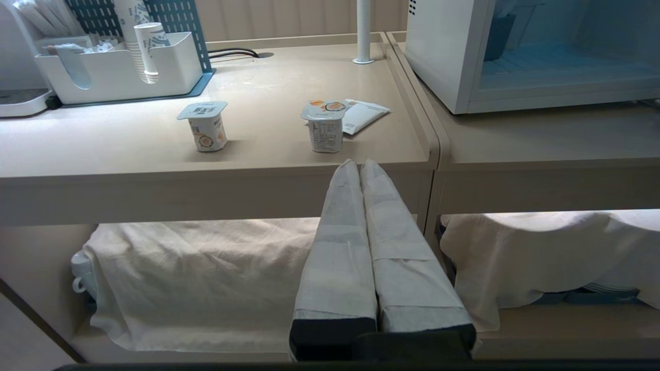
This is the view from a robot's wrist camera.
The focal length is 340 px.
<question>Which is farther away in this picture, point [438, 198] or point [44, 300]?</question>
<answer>point [44, 300]</answer>
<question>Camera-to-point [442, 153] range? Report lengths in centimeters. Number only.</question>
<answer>45.8</answer>
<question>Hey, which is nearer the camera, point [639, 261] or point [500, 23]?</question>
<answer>point [500, 23]</answer>
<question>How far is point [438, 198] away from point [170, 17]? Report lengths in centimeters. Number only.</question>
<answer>70.5</answer>
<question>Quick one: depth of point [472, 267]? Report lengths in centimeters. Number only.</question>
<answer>80.1</answer>
